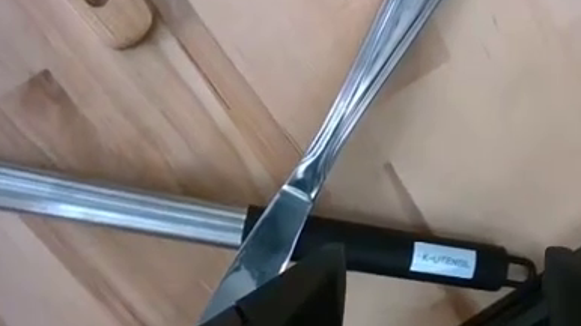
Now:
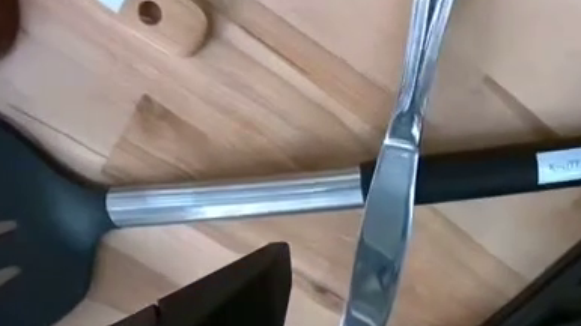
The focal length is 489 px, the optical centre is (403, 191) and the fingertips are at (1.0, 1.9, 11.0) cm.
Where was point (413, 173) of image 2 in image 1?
[299, 227]
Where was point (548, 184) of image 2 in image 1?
[417, 273]
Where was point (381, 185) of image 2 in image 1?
[265, 228]
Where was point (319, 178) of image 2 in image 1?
[202, 207]
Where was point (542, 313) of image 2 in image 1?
out of view
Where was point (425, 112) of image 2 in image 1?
[325, 176]
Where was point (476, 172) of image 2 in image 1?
[357, 242]
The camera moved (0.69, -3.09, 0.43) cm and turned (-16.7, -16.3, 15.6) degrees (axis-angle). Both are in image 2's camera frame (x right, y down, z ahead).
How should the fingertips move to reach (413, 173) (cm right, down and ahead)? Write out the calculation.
Match in image 1: (299, 227)
Lens distortion: small
Corrected for the turn = (299, 227) rotated by (16.7, 16.3, -15.6) degrees = (432, 92)
Parallax in y = 92 − 173 = -81 px
Pixels from centre = 92 − 191 = -99 px
Depth = (focal length × move down − pixels from centre × move ahead) ÷ parallax = (489 × (-3.09) − (-99) × 0.43) ÷ (-81) = (-1511.01 − (-42.57)) ÷ (-81) = -1468.44 ÷ (-81) = 18.1 cm
Right of the camera = (x − centre x) × depth ÷ focal length = (413 − 403) × 18.1 ÷ 489 = 0.4 cm
Down from the camera = (y − centre y) × depth ÷ focal length = (173 − 191) × 18.1 ÷ 489 = -0.7 cm
Offset = (right, down, depth) − fingertips = (0.4, -0.7, 18.1) − (1.0, 1.9, 11.0) = (-0.6, -2.6, 7.1) cm
Between the fingers? no
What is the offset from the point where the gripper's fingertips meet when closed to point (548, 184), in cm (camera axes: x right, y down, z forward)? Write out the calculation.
Match in image 1: (417, 273)
Lens distortion: small
Corrected for the turn = (417, 273) rotated by (16.7, 16.3, -15.6) degrees = (563, 104)
Parallax in y = 104 − 184 = -80 px
Pixels from centre = 104 − 191 = -87 px
Depth = (focal length × move down − pixels from centre × move ahead) ÷ parallax = (489 × (-3.09) − (-87) × 0.43) ÷ (-80) = (-1511.01 − (-37.41)) ÷ (-80) = -1473.6 ÷ (-80) = 18.4 cm
Right of the camera = (x − centre x) × depth ÷ focal length = (548 − 403) × 18.4 ÷ 489 = 5.5 cm
Down from the camera = (y − centre y) × depth ÷ focal length = (184 − 191) × 18.4 ÷ 489 = -0.3 cm
Offset = (right, down, depth) − fingertips = (5.5, -0.3, 18.4) − (1.0, 1.9, 11.0) = (4.5, -2.2, 7.4) cm
Between the fingers? no
